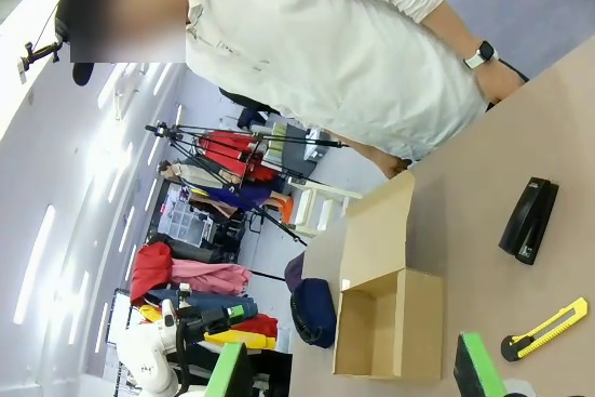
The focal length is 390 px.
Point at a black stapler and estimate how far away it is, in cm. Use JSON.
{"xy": [522, 238], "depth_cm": 49.3}
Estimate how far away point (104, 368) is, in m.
5.277
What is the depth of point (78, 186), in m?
3.614
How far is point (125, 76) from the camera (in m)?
3.862
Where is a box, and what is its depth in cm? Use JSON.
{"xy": [370, 330], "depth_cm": 84.5}
